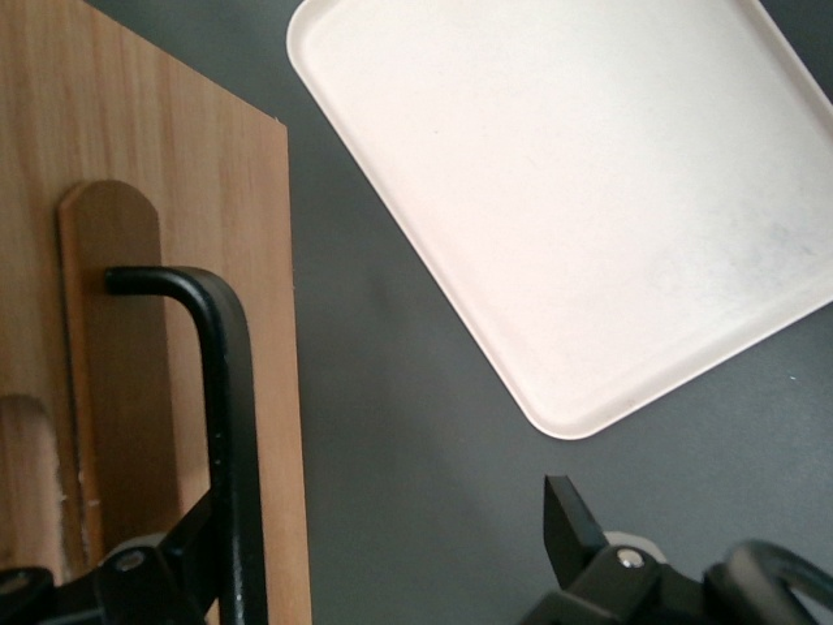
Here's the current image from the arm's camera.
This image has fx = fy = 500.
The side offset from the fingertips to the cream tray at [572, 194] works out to 0.12 m to the right.
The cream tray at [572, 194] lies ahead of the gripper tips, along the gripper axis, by 0.22 m.
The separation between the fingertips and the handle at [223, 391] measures 0.06 m.
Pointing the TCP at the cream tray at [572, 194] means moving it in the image up.
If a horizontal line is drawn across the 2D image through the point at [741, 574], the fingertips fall above it.
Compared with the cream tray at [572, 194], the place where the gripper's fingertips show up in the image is lower.
